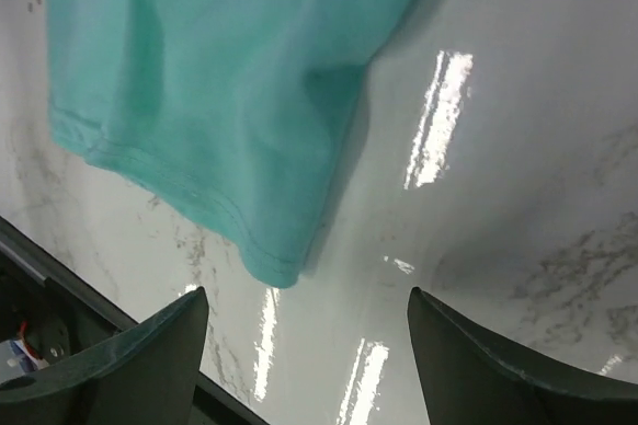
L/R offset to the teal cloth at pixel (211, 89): 4 cm left
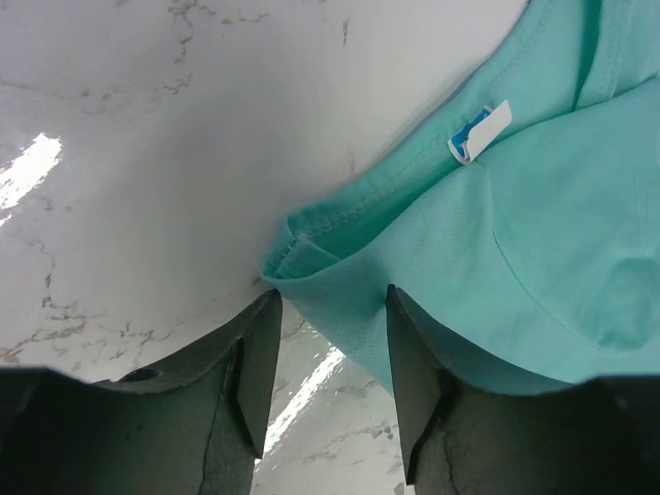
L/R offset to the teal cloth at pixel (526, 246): 10 cm right
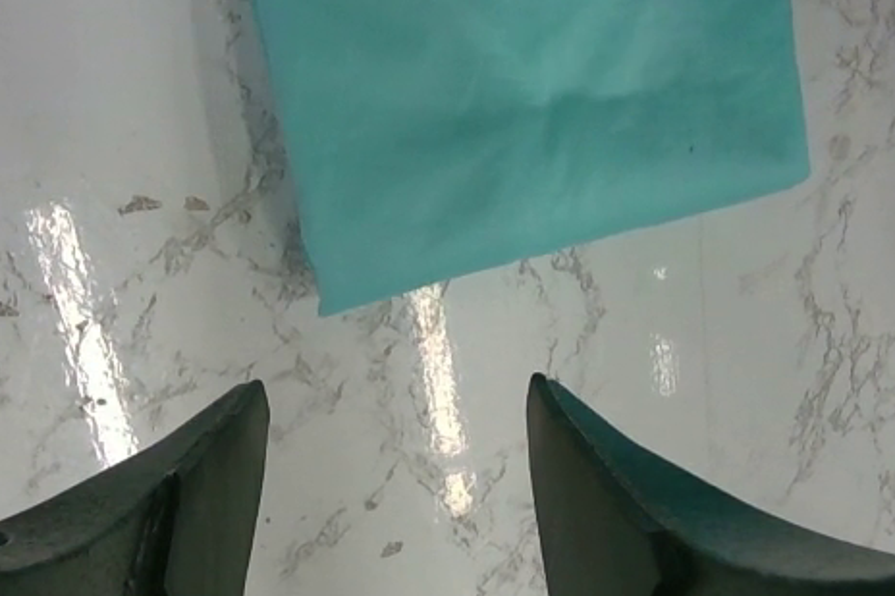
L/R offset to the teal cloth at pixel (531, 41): 5 cm right
